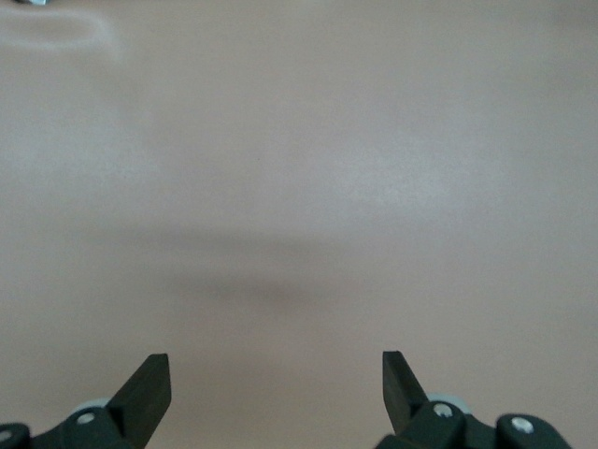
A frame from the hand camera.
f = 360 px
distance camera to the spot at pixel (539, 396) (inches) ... 23.0
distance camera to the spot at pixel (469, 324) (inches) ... 23.3
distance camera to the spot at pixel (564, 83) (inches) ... 21.8
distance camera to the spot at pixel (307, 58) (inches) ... 23.4
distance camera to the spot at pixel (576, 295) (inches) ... 22.5
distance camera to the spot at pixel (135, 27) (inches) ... 24.5
